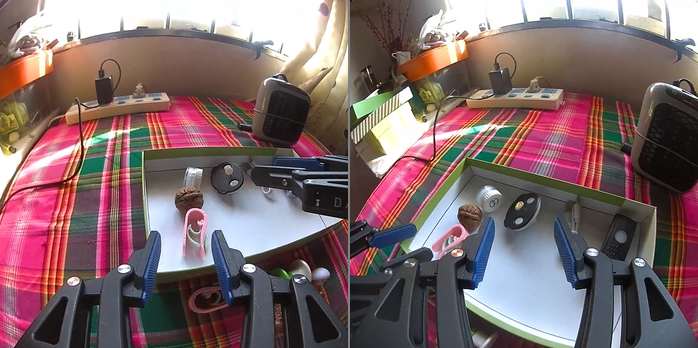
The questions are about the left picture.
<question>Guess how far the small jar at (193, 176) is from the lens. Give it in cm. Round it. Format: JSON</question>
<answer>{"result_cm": 19}</answer>
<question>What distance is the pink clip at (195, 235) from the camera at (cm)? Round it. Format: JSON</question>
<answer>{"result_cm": 16}</answer>
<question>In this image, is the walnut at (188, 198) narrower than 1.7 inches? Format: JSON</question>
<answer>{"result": true}</answer>
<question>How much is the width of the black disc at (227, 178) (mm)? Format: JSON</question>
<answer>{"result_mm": 41}</answer>
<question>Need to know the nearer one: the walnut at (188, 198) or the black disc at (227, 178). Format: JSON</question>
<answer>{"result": "walnut"}</answer>
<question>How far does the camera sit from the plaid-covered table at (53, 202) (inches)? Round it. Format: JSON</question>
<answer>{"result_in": 7}</answer>
